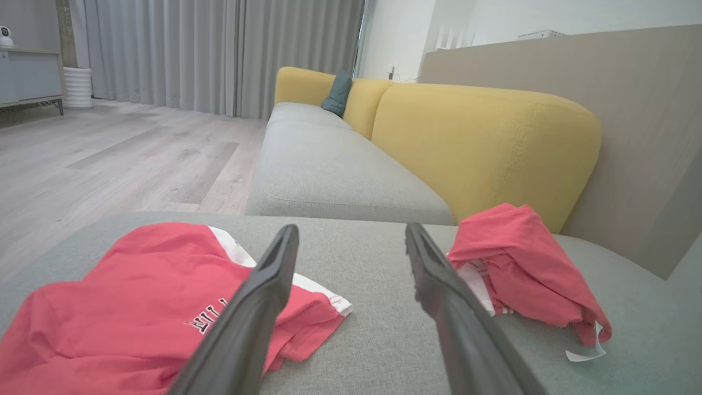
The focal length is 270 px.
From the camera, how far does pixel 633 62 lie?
68.2 cm

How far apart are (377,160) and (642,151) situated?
729mm

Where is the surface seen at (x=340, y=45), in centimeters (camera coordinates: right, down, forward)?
(-13.8, -191.8, 348.0)

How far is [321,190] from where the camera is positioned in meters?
0.68

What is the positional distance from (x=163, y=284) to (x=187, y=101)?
379.4 centimetres

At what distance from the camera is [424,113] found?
109.9 centimetres

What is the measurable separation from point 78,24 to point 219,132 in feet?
6.15

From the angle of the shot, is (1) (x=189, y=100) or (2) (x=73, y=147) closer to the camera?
(2) (x=73, y=147)

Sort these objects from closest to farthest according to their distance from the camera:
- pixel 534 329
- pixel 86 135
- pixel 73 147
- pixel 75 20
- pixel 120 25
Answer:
1. pixel 534 329
2. pixel 73 147
3. pixel 86 135
4. pixel 75 20
5. pixel 120 25

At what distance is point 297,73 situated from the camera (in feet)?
8.81

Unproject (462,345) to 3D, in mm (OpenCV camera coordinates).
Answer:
(25, 34, 59)

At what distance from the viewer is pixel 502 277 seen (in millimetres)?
285

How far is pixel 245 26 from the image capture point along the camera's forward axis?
10.399ft

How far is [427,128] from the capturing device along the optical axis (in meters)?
1.06

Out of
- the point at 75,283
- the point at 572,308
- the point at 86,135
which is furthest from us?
the point at 86,135

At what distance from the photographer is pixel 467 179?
0.80 meters

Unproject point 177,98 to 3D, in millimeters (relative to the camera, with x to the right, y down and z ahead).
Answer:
(-2095, -1206, 3266)

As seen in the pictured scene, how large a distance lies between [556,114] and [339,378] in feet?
2.49

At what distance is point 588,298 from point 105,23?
4.35 meters

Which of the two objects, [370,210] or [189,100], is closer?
[370,210]

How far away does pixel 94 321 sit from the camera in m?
0.19

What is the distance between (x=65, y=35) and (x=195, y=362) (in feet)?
12.18

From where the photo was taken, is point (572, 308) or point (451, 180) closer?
point (572, 308)
